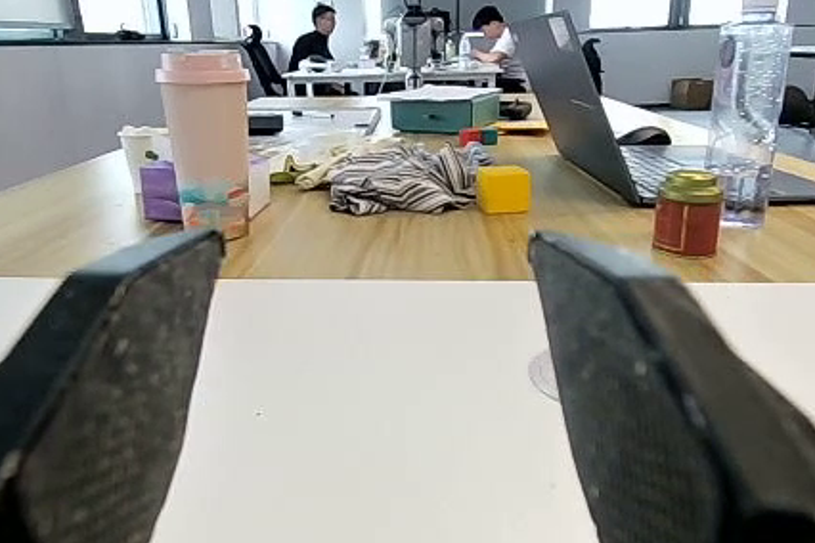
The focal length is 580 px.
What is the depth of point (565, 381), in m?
0.086
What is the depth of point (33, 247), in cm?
54.2
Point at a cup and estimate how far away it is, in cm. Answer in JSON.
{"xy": [207, 140], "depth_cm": 52.4}
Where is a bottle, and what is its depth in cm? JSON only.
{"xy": [747, 106], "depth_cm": 53.1}
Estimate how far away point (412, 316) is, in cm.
36.8
